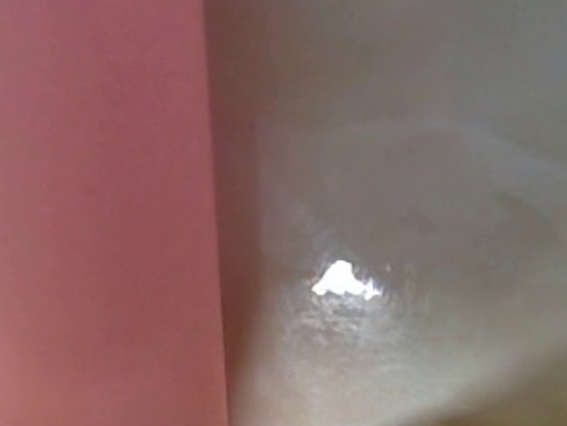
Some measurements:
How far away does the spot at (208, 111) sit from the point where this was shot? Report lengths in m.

Roughly 0.063 metres

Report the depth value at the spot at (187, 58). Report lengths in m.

Roughly 0.062 metres

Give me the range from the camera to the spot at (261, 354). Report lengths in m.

Roughly 0.076 metres

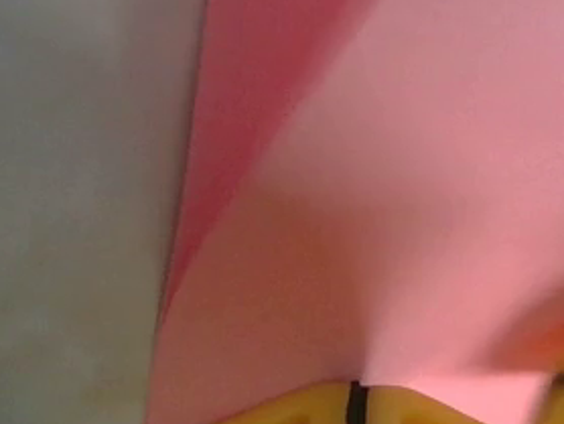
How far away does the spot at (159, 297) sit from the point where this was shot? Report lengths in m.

Roughly 0.075 metres

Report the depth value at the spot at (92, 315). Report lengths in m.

Roughly 0.069 metres

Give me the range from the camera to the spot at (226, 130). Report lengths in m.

Roughly 0.071 metres

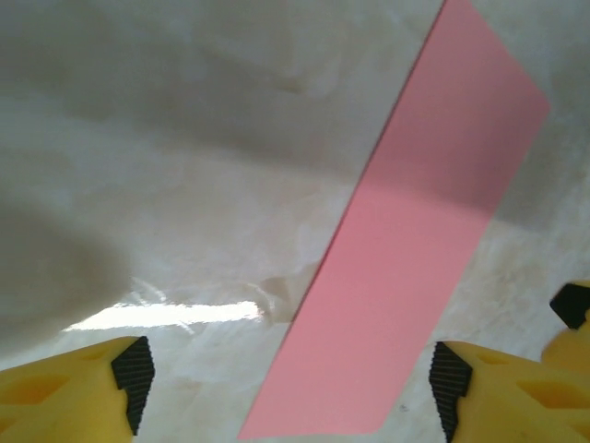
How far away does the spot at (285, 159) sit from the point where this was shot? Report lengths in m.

Roughly 0.120 metres

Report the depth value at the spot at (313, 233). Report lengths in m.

Roughly 0.136 metres

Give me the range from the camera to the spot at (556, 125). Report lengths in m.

Roughly 0.203 metres

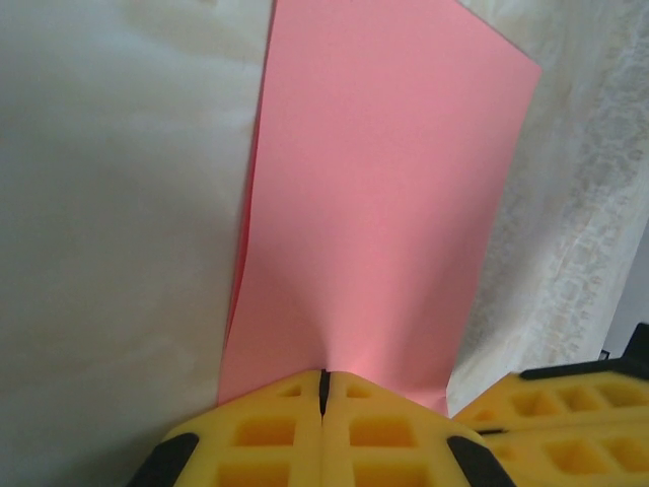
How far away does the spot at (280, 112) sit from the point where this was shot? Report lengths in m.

Roughly 0.061 metres

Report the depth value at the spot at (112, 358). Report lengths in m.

Roughly 0.055 metres

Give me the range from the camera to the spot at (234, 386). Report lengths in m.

Roughly 0.074 metres

